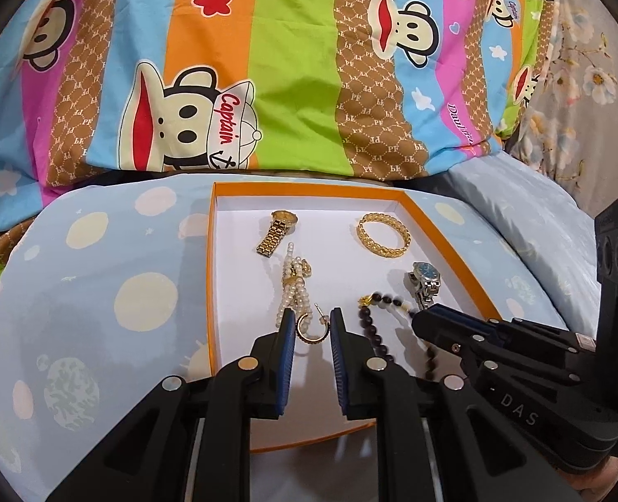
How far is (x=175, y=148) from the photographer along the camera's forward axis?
282 mm

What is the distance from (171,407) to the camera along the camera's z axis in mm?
54

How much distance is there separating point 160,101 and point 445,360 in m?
0.413

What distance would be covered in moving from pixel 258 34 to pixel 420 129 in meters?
0.328

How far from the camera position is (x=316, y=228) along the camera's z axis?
0.235 m

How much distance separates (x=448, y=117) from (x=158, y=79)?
1.884 ft

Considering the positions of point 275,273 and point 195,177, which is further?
point 195,177

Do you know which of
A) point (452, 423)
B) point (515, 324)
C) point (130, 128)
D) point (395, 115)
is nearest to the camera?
point (452, 423)

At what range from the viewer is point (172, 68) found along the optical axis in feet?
0.791

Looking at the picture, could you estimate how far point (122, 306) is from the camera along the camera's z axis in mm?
138

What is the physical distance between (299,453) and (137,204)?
0.829 feet

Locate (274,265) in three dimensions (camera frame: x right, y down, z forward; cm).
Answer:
(-2.6, 1.1, 19.4)

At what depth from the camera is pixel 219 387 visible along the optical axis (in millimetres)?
66

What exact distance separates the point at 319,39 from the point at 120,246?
414 millimetres

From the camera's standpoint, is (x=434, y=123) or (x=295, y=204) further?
(x=434, y=123)

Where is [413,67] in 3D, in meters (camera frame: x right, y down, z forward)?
(0.222, -0.390, 0.401)

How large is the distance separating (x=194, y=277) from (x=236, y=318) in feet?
0.150

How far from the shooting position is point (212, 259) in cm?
16.6

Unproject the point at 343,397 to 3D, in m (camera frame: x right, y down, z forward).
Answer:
(0.011, 0.047, 0.071)

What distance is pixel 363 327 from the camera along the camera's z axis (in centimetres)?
16.9

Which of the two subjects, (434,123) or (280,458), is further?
(434,123)

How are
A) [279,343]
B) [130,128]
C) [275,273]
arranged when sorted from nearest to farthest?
1. [279,343]
2. [275,273]
3. [130,128]

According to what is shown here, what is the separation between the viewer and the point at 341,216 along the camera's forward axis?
0.840 feet
